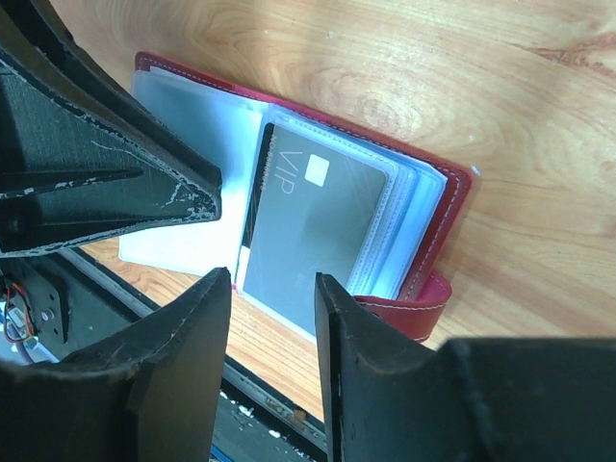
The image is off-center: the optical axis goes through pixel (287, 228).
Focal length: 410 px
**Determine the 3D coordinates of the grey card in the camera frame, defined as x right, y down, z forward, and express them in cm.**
(1.3, -1.6, 16.1)

